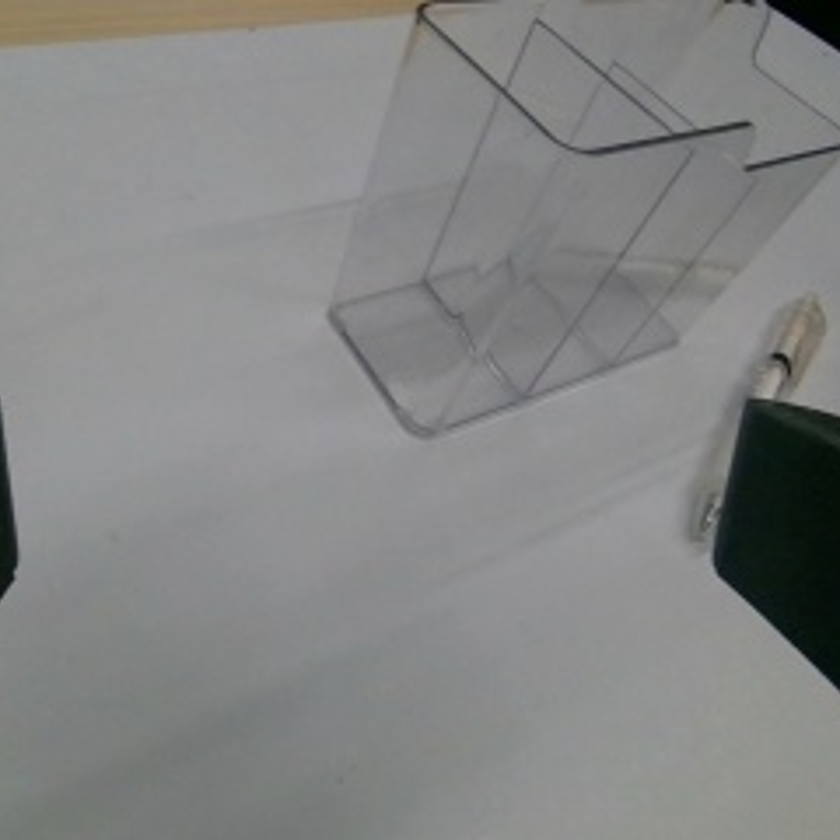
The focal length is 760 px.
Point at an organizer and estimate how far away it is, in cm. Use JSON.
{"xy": [600, 155], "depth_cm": 15.4}
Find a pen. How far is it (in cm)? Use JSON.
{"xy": [803, 330], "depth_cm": 29.0}
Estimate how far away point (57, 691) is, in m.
0.169
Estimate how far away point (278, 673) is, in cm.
18.1
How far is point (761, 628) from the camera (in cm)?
21.5
